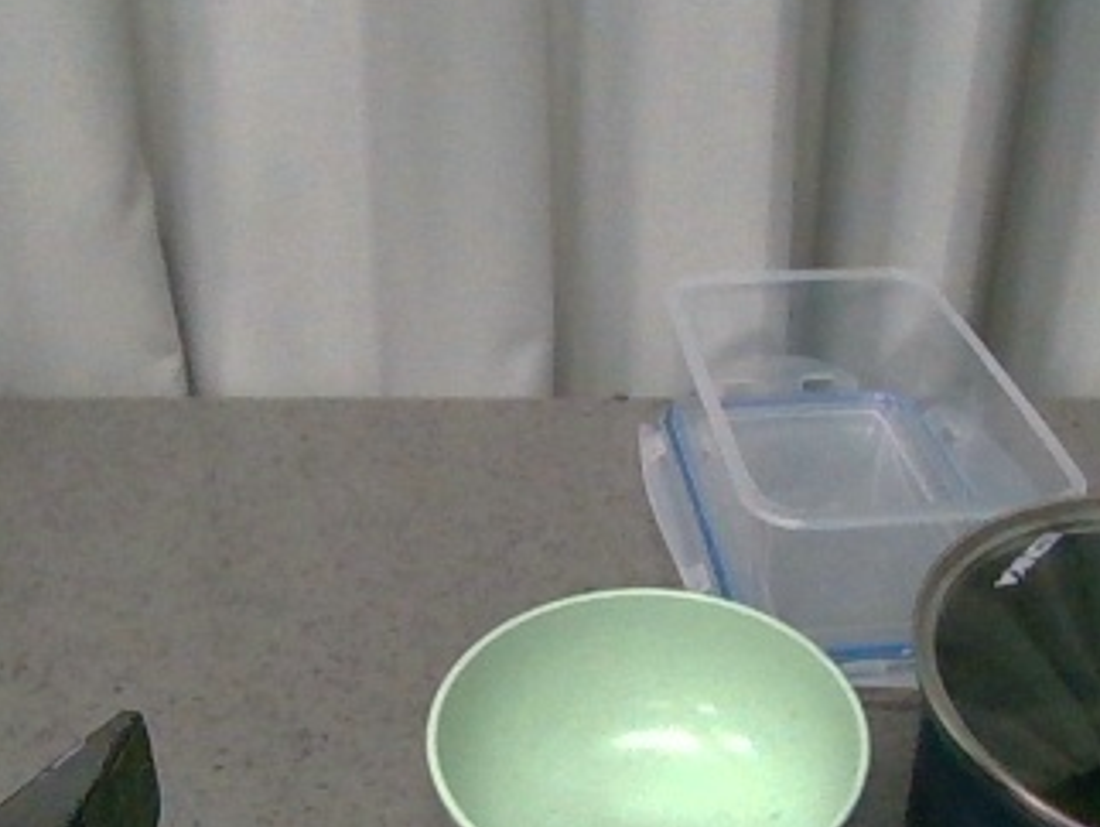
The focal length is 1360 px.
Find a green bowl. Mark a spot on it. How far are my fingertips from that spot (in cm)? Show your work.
Where the fingertips would meet: pixel (682, 746), depth ≈ 10.0 cm
Green bowl: pixel (650, 770), depth ≈ 46.5 cm
Ahead = object depth - fingertip depth = 46.5 - 10.0 = 36.5 cm
Right of the fingertips ≈ 1.8 cm
Down from the fingertips ≈ 9.0 cm
Total distance = √(ahead² + right² + down²) = √(36.5² + 1.8² + 9.0²) = 37.6 cm
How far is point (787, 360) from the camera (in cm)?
69.6
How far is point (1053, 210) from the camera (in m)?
0.695
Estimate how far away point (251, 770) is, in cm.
48.0
